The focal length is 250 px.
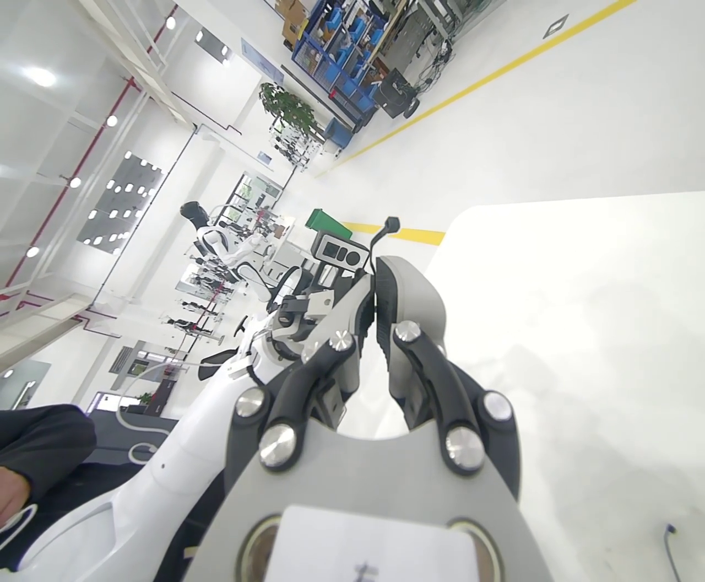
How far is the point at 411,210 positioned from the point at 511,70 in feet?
4.18

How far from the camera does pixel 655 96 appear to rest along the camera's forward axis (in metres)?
0.99

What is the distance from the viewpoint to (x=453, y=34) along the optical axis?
3.09 meters

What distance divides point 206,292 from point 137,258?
62.63 inches

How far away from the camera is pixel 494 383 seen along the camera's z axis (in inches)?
12.88

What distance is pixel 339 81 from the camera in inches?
169.61

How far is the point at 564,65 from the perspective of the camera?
4.819 feet

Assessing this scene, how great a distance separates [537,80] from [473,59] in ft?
4.08

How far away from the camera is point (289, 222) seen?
267.6 cm

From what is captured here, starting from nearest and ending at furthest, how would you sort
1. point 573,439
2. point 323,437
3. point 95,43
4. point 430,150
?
point 323,437 < point 573,439 < point 430,150 < point 95,43

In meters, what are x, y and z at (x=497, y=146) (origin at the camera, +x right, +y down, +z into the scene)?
(0.815, -0.826, 1.607)

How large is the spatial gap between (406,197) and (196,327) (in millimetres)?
6163

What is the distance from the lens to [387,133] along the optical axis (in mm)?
3511

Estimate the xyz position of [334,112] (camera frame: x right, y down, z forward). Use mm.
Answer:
(-759, -3109, 4768)

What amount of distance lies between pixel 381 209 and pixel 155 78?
594.7 cm

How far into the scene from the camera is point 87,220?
5.33 meters

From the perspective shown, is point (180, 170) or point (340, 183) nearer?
point (340, 183)

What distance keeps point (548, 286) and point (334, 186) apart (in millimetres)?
4396

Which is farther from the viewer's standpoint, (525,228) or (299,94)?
(299,94)

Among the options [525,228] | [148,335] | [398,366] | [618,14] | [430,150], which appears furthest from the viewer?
[148,335]

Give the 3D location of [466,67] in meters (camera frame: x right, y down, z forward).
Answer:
(0.947, -2.090, 2.507)

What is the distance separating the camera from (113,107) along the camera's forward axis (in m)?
5.21

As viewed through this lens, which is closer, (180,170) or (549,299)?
(549,299)
